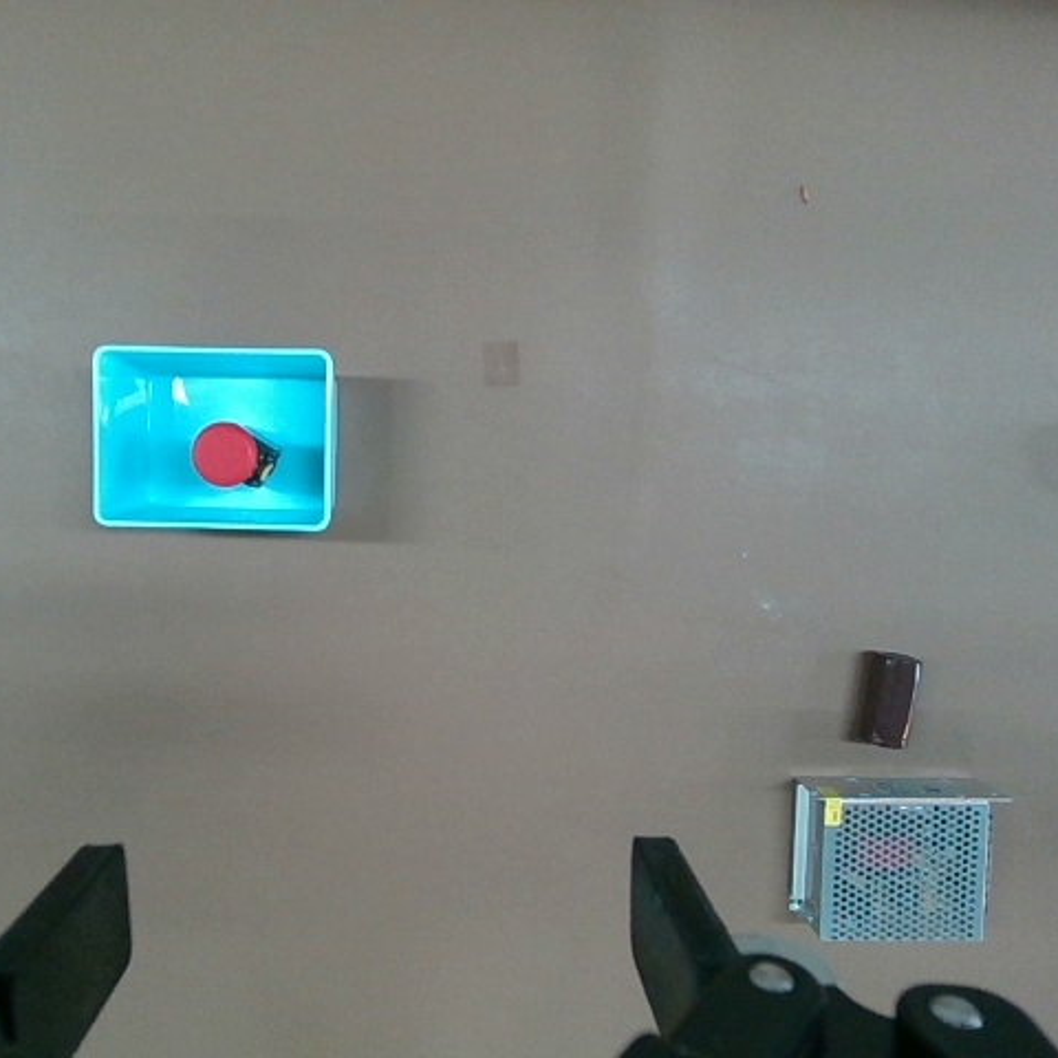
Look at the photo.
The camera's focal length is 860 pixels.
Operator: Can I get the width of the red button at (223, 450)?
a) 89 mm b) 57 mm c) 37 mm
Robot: c
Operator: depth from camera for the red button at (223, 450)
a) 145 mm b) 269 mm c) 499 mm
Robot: c
